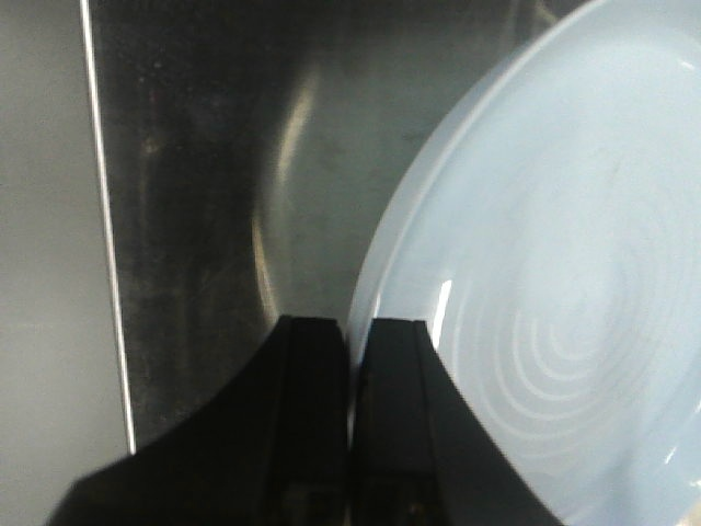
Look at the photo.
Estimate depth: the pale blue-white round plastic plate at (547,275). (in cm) 15.1cm
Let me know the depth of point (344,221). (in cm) 21.2cm
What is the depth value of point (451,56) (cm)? 20.5cm
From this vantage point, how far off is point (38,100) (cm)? 84.2cm
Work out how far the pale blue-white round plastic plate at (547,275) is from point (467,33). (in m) 0.102m
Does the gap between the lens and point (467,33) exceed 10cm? Yes
